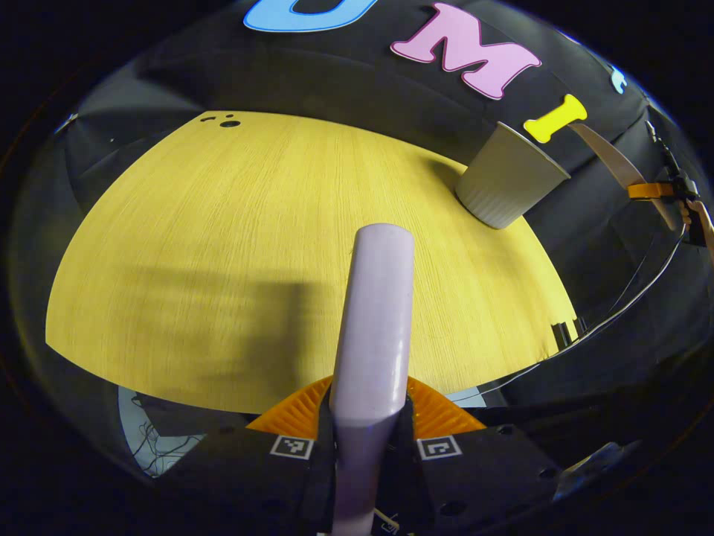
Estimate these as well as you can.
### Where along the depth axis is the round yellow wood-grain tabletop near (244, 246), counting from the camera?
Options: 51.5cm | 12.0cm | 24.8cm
24.8cm

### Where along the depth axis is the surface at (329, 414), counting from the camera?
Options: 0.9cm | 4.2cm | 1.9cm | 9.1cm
9.1cm

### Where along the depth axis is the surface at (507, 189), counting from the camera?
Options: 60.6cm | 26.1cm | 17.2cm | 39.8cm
39.8cm

